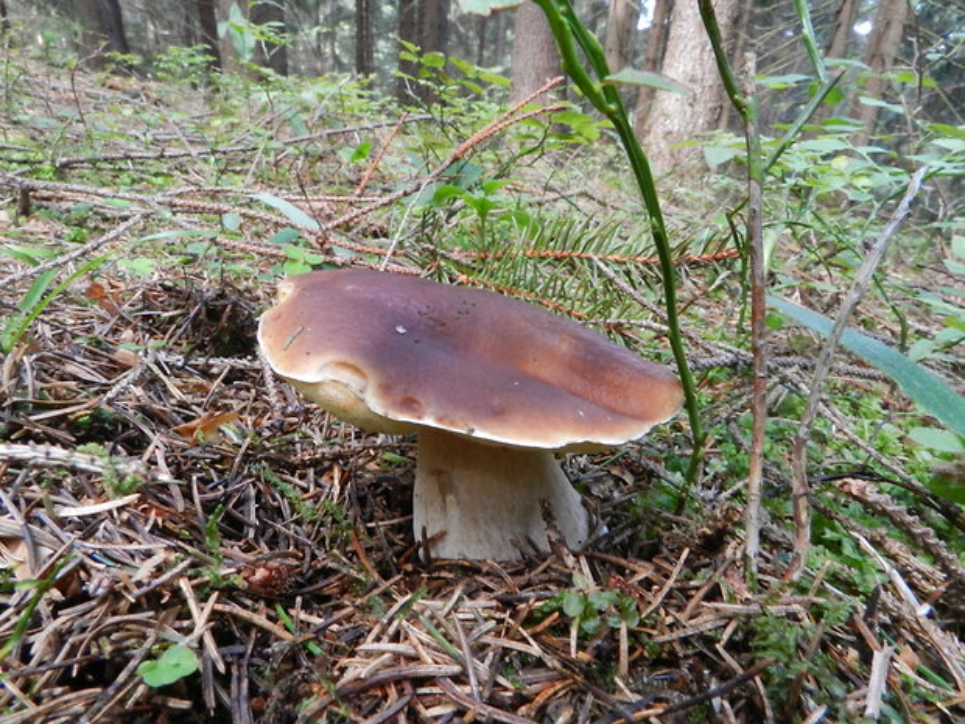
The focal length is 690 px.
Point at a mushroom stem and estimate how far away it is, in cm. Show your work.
Pixel: (489, 499)
Edges: (416, 485), (587, 517)
Span in the image = √((587 − 416)² + (517 − 485)²) = 174 px
Real span ≈ 5.3 cm
Depth = focal length × real span / span in the image = 690 × 5.3 / 174 = 21.0 cm
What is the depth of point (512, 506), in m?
0.209
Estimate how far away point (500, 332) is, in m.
0.199
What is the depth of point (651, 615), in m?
0.180
